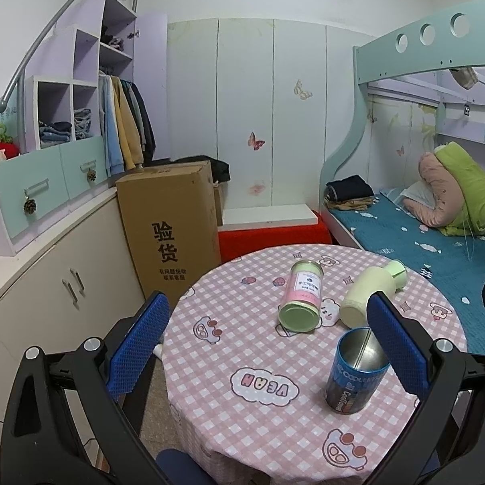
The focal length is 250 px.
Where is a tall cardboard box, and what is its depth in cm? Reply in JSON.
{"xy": [170, 220], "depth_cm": 115.2}
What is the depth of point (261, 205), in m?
1.981
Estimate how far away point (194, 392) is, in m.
0.290
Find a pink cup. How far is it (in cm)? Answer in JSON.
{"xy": [303, 297], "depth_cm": 39.4}
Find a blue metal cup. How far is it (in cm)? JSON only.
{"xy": [355, 369], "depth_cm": 21.0}
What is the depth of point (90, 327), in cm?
74.4
